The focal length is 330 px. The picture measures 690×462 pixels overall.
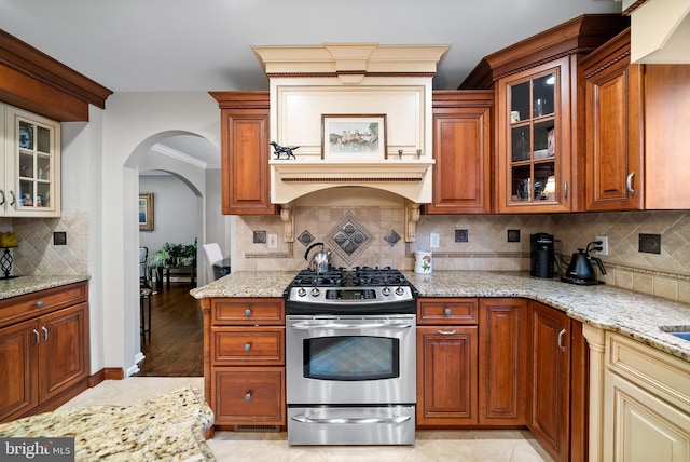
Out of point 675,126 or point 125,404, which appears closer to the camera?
point 675,126

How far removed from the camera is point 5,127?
7.45 ft

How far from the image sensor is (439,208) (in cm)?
239

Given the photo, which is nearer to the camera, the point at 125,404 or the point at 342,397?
the point at 342,397

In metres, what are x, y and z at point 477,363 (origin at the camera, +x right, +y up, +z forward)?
(0.81, -0.81, 2.00)

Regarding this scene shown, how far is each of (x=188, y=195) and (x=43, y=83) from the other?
545cm

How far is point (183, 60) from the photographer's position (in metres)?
2.29

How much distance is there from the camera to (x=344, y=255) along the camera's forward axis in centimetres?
270

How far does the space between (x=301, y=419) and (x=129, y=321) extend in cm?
195

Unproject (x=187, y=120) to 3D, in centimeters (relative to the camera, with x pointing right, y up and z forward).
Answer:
(-135, 94, 278)

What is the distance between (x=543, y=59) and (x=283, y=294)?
2184mm

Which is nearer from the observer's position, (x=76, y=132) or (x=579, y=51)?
(x=579, y=51)

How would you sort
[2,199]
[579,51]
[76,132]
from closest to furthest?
[579,51] < [2,199] < [76,132]

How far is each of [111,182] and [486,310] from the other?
3134 millimetres

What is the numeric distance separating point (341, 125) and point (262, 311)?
1.35 metres

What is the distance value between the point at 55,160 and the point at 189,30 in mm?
1684

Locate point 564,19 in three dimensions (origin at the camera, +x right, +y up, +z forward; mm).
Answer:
(1291, 1240, 1917)

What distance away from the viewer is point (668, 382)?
3.84ft

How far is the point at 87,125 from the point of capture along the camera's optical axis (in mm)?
2670

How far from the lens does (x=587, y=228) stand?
229 cm

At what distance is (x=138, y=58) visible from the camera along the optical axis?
2.27 meters

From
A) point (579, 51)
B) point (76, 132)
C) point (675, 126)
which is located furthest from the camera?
point (76, 132)

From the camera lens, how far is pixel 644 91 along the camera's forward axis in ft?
5.15
